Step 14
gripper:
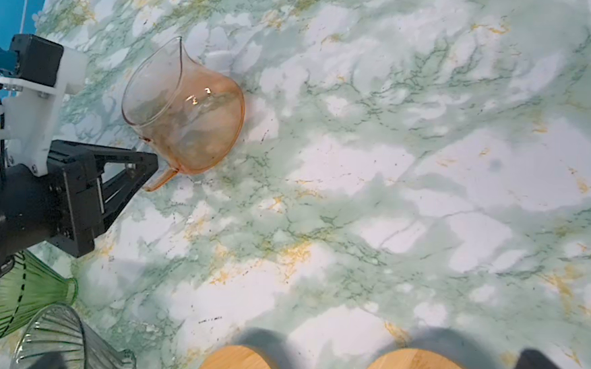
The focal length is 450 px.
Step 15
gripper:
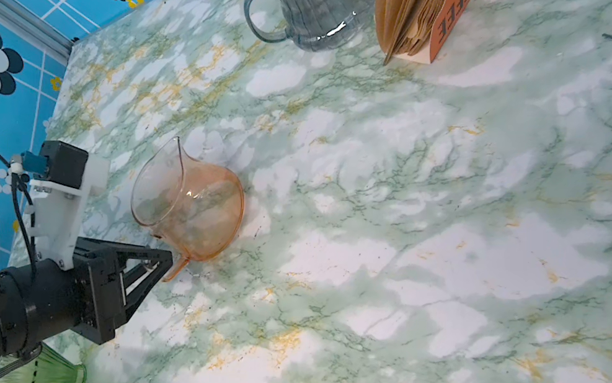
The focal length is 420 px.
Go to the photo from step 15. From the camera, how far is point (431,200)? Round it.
35cm
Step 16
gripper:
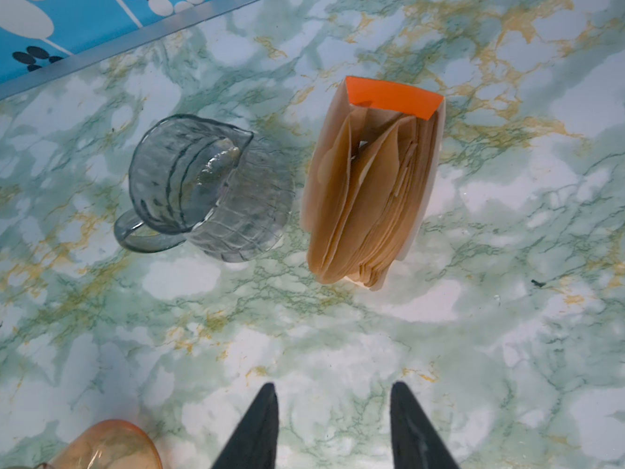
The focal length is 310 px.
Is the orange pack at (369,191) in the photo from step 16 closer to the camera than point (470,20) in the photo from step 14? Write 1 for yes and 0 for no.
1
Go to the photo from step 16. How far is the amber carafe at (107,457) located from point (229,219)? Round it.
24cm
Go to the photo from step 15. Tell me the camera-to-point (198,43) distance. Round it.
61cm
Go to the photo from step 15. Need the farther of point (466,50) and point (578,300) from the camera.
point (466,50)
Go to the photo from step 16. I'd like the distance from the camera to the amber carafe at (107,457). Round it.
29cm
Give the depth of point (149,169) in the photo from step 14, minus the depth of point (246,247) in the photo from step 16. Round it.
14cm
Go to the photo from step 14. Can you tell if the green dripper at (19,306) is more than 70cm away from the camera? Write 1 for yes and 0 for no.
0
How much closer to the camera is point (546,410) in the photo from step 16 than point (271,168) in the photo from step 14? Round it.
20cm
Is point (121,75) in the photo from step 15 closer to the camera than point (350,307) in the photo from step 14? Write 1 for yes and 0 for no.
0
